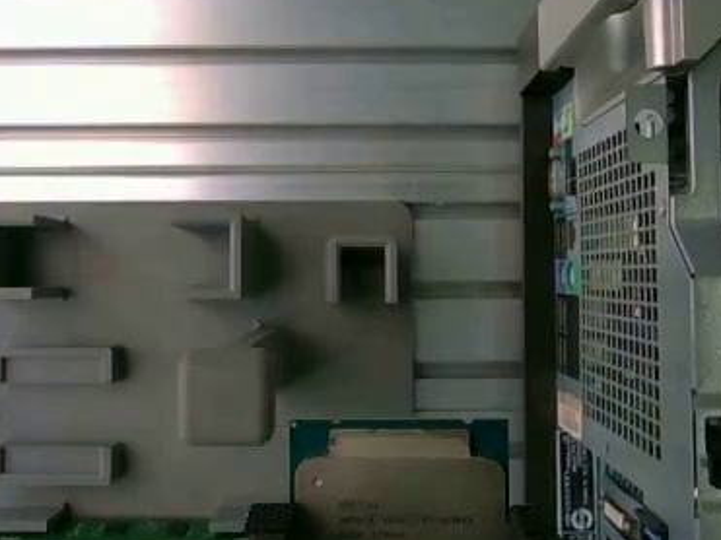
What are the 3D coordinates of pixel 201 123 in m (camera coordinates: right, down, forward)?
(-0.081, -0.075, 0.388)

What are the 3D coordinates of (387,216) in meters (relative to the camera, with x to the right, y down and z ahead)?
(0.013, -0.027, 0.383)

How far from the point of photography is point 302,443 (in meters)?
0.16

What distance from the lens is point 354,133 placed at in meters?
0.39

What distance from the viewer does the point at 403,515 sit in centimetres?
15.6

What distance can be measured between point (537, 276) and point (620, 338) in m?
0.09

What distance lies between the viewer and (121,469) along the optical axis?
0.38 m

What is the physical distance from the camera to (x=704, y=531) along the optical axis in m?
0.22

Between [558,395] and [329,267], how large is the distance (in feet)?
0.41

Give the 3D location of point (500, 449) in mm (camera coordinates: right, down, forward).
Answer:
(30, 38, 166)

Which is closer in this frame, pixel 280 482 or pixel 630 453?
pixel 630 453

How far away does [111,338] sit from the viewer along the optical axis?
0.38m

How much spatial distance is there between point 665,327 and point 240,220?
7.26 inches

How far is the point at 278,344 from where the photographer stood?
1.174 ft

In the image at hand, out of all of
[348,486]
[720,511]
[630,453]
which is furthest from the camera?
[630,453]

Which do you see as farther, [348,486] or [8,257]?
[8,257]

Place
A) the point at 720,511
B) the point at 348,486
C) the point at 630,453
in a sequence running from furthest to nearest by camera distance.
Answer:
the point at 630,453 > the point at 720,511 > the point at 348,486

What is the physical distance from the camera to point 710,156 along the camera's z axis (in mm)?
233

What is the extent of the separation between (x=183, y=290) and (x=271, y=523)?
24.8cm

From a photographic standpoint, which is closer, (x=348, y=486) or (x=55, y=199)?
(x=348, y=486)

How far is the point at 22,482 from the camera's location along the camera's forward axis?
1.208 feet

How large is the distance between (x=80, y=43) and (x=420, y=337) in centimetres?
22.9

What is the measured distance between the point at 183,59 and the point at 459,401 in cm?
22.2
